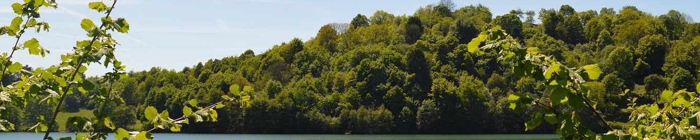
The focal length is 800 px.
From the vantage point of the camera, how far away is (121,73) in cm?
397

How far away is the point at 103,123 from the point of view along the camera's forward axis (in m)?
3.72

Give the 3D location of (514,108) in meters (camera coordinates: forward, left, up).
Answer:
(3.05, -0.63, -0.15)

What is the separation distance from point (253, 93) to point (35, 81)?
40.6 inches

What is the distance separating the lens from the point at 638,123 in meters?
3.19

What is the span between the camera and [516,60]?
297cm

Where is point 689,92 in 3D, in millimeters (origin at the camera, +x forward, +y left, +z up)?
(3214, -1387, -93)

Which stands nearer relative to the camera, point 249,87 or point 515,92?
point 515,92

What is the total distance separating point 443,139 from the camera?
248ft

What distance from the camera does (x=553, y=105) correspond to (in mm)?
2949

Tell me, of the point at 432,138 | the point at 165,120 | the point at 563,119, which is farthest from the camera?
the point at 432,138

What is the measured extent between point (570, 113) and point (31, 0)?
8.18 feet

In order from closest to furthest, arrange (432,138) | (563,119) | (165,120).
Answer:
(563,119) < (165,120) < (432,138)

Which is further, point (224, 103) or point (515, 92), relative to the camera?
point (224, 103)

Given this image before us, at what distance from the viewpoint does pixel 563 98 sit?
9.16 ft

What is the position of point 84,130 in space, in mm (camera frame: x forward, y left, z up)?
(3902, 1293, -294)

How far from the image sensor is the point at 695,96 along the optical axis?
3312 mm

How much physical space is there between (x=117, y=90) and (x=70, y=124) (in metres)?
0.34

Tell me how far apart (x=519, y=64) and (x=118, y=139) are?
1.68 meters

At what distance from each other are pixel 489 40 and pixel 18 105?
2369mm

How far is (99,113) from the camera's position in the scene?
12.4 feet

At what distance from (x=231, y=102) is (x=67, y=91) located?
0.77 meters
